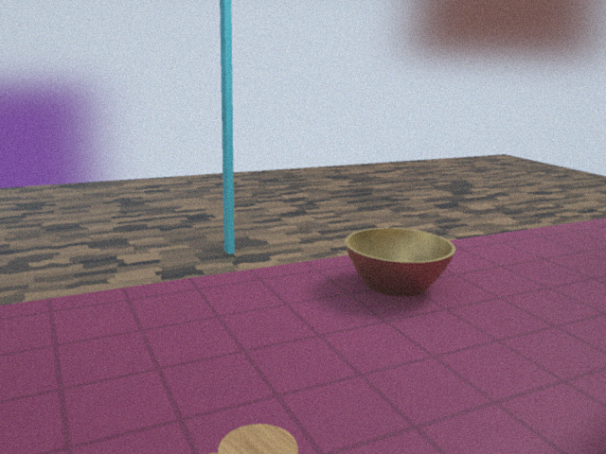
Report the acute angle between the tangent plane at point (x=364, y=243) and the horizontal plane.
Around 66 degrees.
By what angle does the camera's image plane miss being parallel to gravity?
Around 17 degrees.
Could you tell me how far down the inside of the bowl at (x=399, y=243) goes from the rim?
Around 3 cm.
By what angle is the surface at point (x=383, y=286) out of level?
Around 56 degrees.
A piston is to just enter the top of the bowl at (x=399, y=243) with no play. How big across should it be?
Around 8 cm.
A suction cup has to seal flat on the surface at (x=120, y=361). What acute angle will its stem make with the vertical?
Around 0 degrees.
